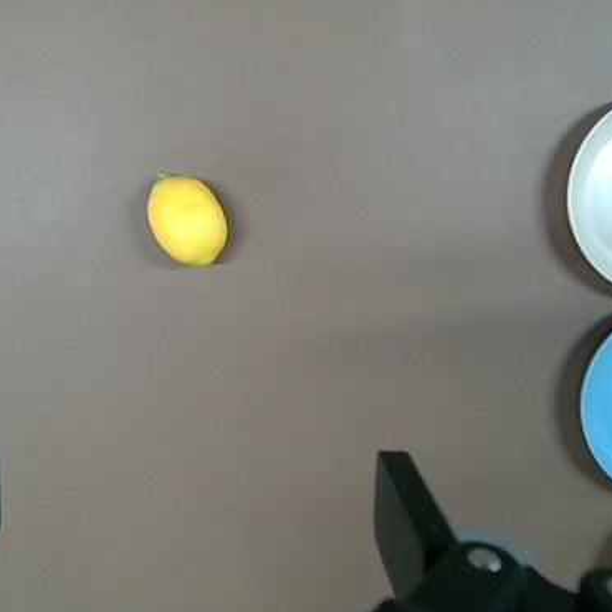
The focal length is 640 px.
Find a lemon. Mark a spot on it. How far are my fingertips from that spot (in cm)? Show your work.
Where the fingertips would meet: pixel (188, 482), depth: about 16.4 cm
Lemon: pixel (187, 224), depth: about 55.6 cm
Ahead = object depth - fingertip depth = 55.6 - 16.4 = 39.2 cm
Right of the fingertips: about -2.5 cm
Down from the fingertips: about -7.6 cm
Straight-line distance = sqrt(ahead^2 + right^2 + down^2) = sqrt(39.2^2 + (-2.5)^2 + (-7.6)^2) = 40.0 cm
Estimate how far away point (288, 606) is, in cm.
62.3
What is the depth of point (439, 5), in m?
0.607
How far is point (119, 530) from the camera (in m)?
0.622
